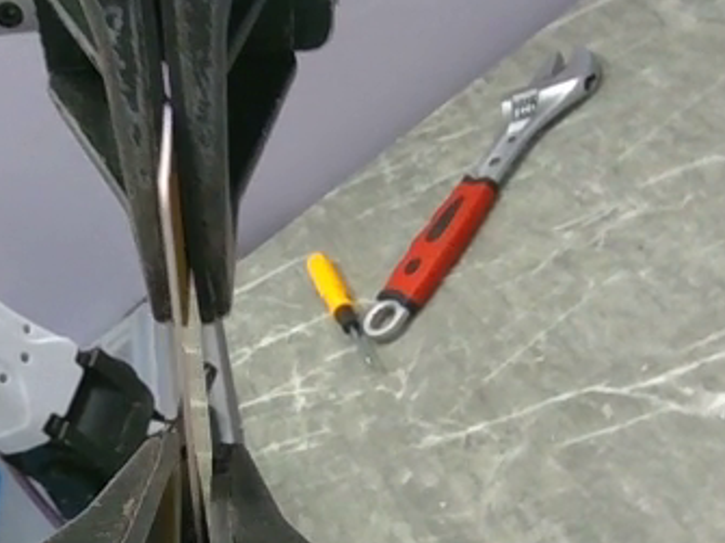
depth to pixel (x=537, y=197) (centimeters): 64.1
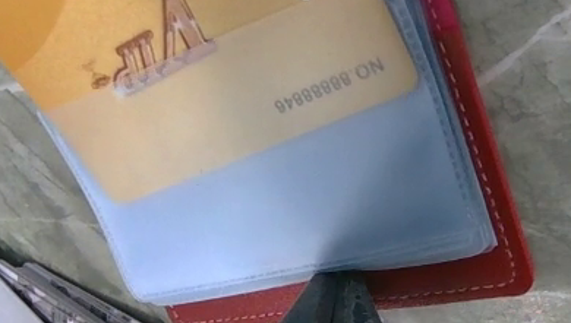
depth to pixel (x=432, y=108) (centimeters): 11.6
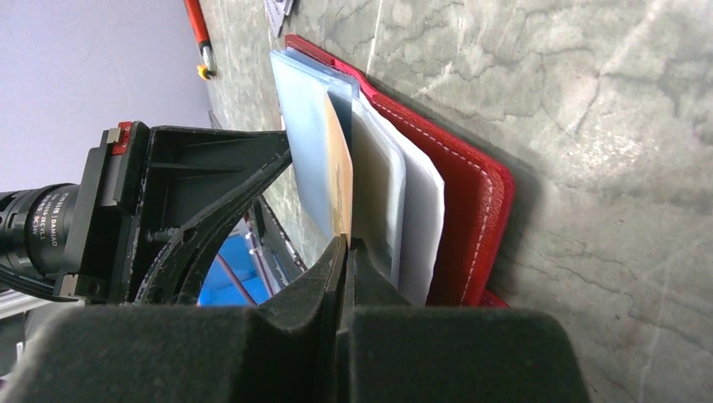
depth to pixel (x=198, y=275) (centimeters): 21.0
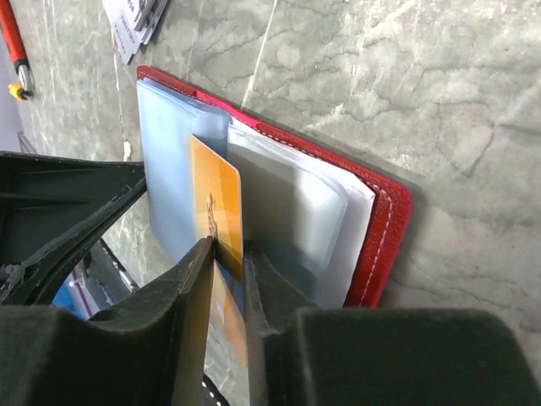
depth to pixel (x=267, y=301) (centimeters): 8.3
